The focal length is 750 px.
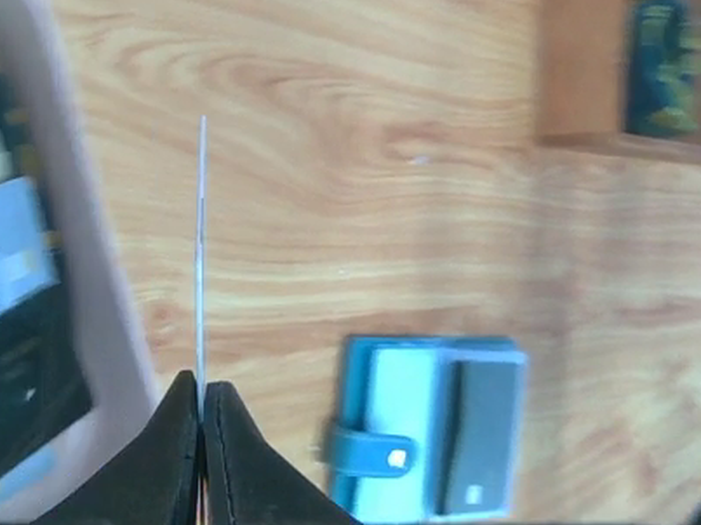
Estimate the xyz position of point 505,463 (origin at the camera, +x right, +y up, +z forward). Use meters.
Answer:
(0.087, -0.116, 0.450)

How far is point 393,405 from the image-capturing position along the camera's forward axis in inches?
15.15

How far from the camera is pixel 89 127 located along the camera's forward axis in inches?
10.01

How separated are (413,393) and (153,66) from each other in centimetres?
21.4

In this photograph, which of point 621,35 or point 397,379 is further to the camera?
point 621,35

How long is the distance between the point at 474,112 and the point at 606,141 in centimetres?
8.9

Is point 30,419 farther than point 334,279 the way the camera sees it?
No

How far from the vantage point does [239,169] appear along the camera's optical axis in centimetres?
31.0

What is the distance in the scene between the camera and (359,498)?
0.373m

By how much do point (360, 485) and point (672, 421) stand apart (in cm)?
46.3

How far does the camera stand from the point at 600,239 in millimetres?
586

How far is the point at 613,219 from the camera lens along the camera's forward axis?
597 millimetres

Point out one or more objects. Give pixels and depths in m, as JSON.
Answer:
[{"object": "small oval white dish", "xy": [72, 221], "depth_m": 0.245}]

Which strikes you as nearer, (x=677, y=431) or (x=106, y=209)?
(x=106, y=209)

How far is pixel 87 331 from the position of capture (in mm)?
248

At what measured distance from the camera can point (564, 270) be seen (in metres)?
0.545

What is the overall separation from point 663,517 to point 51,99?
699 mm

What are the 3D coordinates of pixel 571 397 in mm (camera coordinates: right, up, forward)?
(155, -97, 572)
